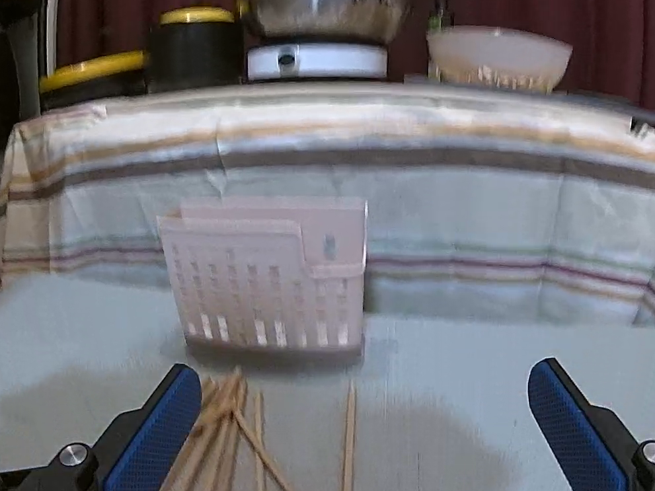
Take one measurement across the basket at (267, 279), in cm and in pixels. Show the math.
Physical size ~ 14.8 cm
Opposite edges: (260, 352), (263, 198)
Size in the image = sqrt((263 - 260)**2 + (352 - 198)**2) = 154 px
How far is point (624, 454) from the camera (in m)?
0.066
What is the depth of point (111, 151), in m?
0.546
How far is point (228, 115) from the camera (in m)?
0.536
